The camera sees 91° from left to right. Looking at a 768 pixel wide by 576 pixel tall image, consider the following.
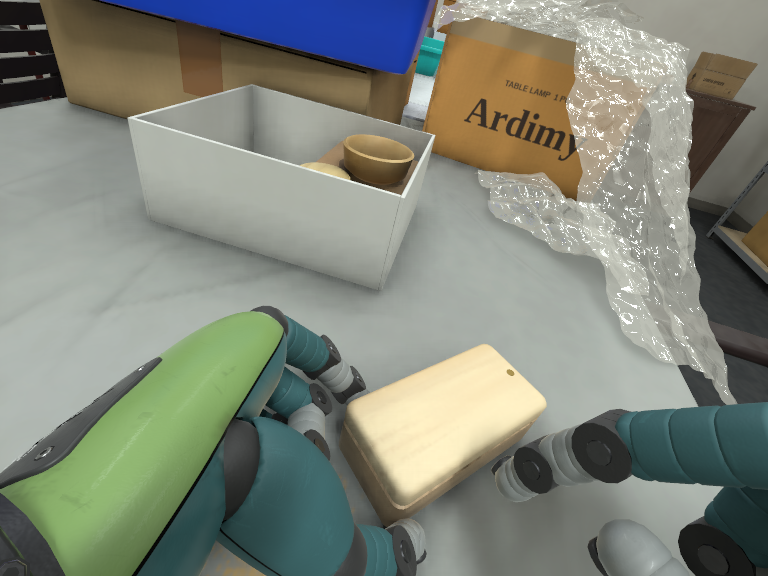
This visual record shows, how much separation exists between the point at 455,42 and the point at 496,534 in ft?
1.839

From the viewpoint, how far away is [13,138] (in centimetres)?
37.1

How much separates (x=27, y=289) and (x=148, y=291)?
2.56 inches

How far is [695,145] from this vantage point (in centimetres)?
265.8

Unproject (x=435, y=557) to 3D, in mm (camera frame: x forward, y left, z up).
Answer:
(161, -22, -115)

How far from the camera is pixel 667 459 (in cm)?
8.7

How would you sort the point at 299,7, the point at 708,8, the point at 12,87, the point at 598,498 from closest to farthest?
the point at 598,498, the point at 299,7, the point at 12,87, the point at 708,8

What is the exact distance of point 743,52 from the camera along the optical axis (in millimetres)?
2656

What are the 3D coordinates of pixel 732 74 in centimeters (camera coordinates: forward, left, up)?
(248.0, -228.7, 140.1)

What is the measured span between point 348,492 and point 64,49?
0.558 m

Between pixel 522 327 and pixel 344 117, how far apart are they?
0.272 metres

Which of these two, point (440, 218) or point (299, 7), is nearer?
point (299, 7)

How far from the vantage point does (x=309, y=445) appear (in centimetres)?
10.0

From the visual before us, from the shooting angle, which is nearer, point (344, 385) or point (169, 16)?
point (344, 385)

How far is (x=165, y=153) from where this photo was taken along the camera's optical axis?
27.0 centimetres

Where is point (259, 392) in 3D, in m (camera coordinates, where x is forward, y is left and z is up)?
(0.104, 0.034, -0.029)

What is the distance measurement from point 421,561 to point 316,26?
40.4cm

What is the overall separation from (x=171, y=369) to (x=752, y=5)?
156.40 inches

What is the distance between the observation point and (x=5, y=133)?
37.5 cm

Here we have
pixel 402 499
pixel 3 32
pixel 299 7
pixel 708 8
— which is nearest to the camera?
pixel 402 499

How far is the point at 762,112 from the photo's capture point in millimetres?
2813

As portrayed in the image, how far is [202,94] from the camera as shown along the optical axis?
1.376ft

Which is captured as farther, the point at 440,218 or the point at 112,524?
the point at 440,218
